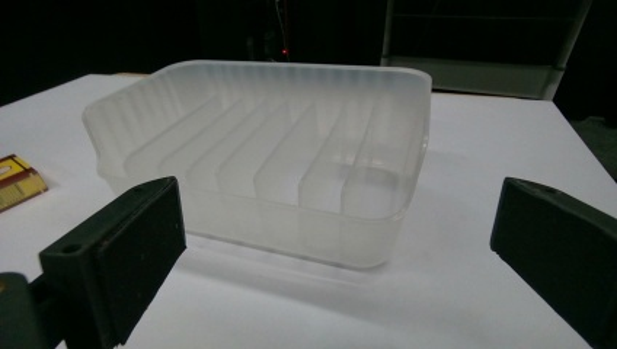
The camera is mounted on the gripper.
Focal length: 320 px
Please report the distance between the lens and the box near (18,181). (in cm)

27.9 centimeters.

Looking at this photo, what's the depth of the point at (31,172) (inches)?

11.3 inches.

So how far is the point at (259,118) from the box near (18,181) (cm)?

22.2 centimeters.

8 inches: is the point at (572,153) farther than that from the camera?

Yes.

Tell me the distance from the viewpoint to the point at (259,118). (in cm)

28.4 centimeters.

